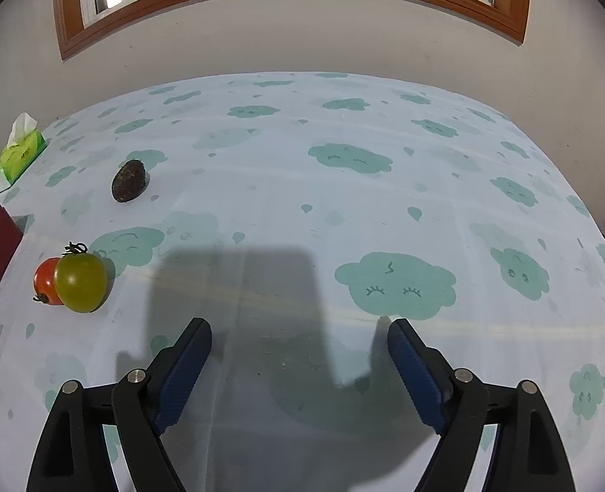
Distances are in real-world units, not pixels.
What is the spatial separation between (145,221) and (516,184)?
0.365 meters

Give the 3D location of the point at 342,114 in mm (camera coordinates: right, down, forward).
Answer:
(47, -156, 278)

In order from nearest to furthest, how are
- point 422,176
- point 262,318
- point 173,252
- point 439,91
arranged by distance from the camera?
point 262,318 → point 173,252 → point 422,176 → point 439,91

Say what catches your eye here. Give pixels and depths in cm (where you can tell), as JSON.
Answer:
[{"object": "red tomato", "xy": [46, 281]}, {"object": "green tomato", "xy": [81, 282], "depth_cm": 10.3}, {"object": "dark fruit", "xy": [129, 186], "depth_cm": 17.1}, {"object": "cloud-print tablecloth", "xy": [343, 203], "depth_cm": 17.6}]

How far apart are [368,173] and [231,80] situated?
0.366m

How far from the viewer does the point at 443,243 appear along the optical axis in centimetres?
15.5

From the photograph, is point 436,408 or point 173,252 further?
point 173,252

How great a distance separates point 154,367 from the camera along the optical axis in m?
0.069

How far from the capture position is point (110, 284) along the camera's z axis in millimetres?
131

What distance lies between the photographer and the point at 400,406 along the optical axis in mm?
94

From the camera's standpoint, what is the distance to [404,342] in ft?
0.300

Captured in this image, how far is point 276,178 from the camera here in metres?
0.193

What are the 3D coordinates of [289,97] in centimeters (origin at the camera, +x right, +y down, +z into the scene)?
(-1.7, -20.6, 31.8)

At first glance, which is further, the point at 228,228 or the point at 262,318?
the point at 228,228

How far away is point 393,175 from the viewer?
7.86 inches

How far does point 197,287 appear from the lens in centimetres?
13.3

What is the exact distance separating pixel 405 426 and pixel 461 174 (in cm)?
22.2
